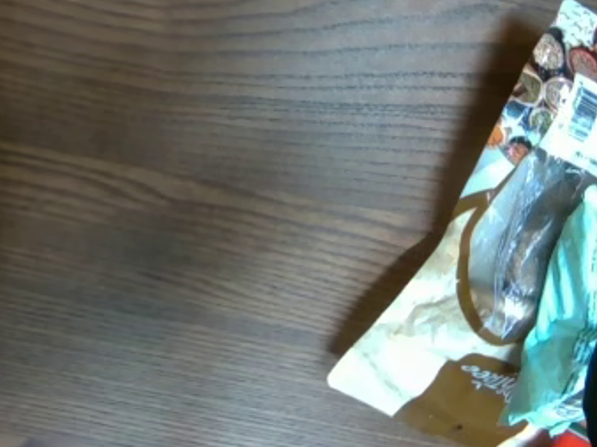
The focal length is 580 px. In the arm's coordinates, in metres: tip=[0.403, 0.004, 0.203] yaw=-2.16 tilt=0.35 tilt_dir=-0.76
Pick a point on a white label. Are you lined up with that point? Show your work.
White label: pixel (587, 110)
Where the gripper would land: (250, 182)
Error right in the image ~ 0.156 m
Error up in the image ~ 0.040 m
Image right, in the arm's axes = (cos(yaw), sin(yaw)) = (cos(-2.16), sin(-2.16)) = (-0.556, -0.831)
Image up, in the arm's axes = (-sin(yaw), cos(yaw)) = (0.831, -0.556)
Move = error right * image right + error up * image up = 0.156 * (-0.556, -0.831) + 0.040 * (0.831, -0.556) = (-0.053, -0.152) m
New position = tip + move = (0.403, 0.004) + (-0.053, -0.152) = (0.350, -0.148) m
Length of the move = sqrt((-0.053)**2 + (-0.152)**2) = 0.161 m
Lined up (within 0.02 m)? 0.161 >= 0.02, so no
